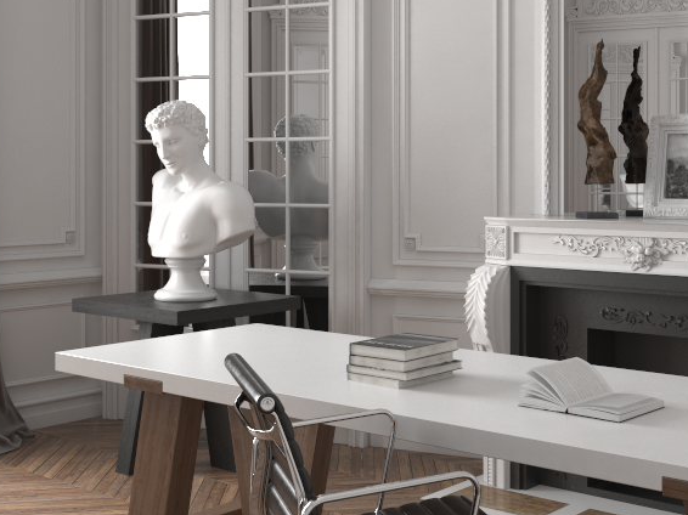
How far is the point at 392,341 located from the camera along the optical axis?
9.89 feet

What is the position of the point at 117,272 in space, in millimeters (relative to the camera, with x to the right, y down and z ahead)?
(-1225, 78, 5873)

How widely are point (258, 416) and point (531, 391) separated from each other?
2.25 feet

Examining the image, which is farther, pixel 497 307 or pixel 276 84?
pixel 276 84

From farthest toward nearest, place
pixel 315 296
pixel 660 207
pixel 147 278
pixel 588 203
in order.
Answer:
1. pixel 147 278
2. pixel 315 296
3. pixel 588 203
4. pixel 660 207

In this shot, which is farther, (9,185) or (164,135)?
(9,185)

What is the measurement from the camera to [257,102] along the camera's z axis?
5.45 metres

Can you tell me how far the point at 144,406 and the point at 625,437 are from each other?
1587 mm

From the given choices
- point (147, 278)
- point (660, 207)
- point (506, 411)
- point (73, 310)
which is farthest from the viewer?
point (147, 278)

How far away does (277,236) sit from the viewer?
5.45 m

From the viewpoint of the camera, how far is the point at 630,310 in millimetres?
4298

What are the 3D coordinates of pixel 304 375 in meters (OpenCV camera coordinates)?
(-0.11, 0.33, 3.08)

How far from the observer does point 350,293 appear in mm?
5270

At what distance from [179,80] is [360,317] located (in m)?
1.60

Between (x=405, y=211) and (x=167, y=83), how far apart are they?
4.94ft

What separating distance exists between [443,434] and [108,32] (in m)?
3.97

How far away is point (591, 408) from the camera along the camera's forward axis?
99.6 inches

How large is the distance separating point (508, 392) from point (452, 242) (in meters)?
2.31

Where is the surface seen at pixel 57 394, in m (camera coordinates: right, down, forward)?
(-1.53, 0.72, 5.85)

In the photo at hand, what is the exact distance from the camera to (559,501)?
4.41 m

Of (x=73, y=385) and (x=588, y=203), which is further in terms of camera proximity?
(x=73, y=385)

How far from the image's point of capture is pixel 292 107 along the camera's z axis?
5363mm

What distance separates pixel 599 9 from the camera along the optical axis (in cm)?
458
